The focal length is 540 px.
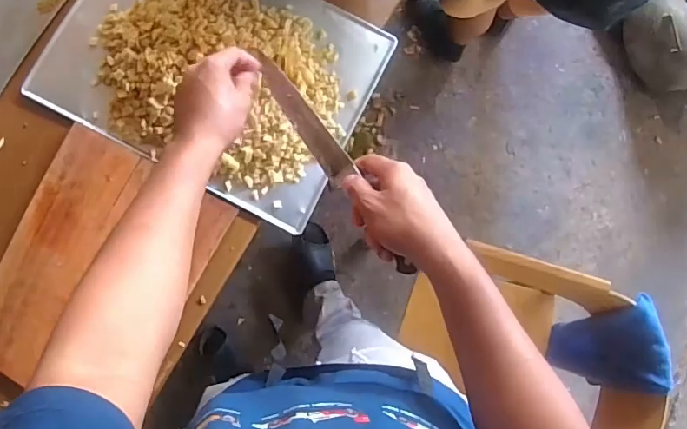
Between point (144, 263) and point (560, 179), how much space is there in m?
1.603

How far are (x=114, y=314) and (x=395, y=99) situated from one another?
1376 mm

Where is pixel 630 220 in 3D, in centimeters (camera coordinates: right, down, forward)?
(105.2, 1.3, 175.3)

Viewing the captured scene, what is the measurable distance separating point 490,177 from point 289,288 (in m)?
0.699

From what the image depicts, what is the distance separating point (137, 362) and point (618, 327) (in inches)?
35.32

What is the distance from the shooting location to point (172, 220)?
0.441m

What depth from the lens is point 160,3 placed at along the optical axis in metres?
0.678

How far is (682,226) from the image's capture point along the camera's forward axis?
72.70 inches

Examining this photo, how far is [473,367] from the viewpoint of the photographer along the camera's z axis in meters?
0.438

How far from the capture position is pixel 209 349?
1.399 meters

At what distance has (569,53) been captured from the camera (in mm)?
1717

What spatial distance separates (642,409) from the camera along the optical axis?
0.890 meters

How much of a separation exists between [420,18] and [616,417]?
129.0cm

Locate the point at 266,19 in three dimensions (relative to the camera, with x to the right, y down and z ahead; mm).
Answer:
(-106, -281, 727)

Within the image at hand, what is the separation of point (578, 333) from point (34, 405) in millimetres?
1048

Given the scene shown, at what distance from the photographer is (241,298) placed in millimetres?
1497

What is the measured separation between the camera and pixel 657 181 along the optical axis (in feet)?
5.920

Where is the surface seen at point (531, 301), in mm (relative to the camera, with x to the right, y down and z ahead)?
(426, 192, 1144)
